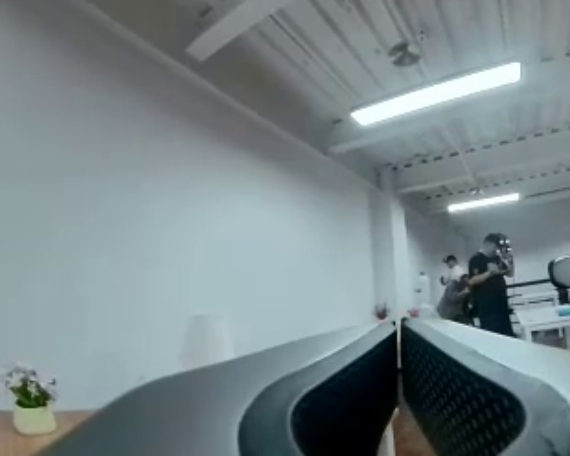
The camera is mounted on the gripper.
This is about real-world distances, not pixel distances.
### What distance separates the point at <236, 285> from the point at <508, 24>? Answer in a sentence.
The 3D distance between the point at <236, 285> and the point at <508, 24> comes to 9.0 ft.

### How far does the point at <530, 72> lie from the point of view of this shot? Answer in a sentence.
The point at <530, 72> sits 4.6 ft from the camera.

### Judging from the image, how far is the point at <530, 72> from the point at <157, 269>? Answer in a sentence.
distance from the point at <530, 72> to the point at <157, 269> is roughly 10.2 ft

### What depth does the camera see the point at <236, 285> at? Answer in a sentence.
The distance between the camera and the point at <236, 285> comes out to 7.0 ft.

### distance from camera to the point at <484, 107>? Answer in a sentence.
The z-distance from the camera to the point at <484, 107> is 5.8 ft.

